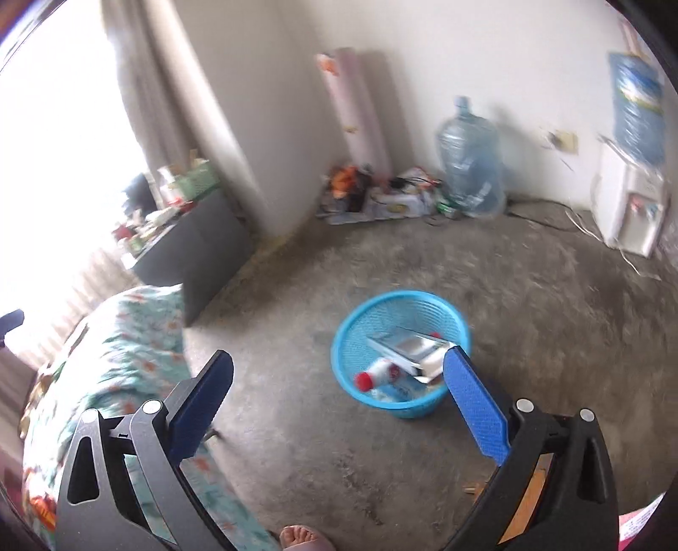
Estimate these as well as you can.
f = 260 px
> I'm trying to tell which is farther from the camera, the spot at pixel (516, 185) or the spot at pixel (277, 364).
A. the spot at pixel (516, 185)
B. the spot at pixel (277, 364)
A. the spot at pixel (516, 185)
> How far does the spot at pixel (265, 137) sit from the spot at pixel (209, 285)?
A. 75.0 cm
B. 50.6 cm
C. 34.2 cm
A. 75.0 cm
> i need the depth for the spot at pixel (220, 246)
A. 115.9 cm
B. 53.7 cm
A. 115.9 cm
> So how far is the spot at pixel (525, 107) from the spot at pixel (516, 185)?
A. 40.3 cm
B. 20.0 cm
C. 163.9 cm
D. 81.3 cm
A. 40.3 cm
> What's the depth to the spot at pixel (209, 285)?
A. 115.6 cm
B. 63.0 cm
A. 115.6 cm
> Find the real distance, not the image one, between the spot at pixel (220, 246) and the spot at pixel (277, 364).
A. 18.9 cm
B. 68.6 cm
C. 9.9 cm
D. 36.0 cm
B. 68.6 cm
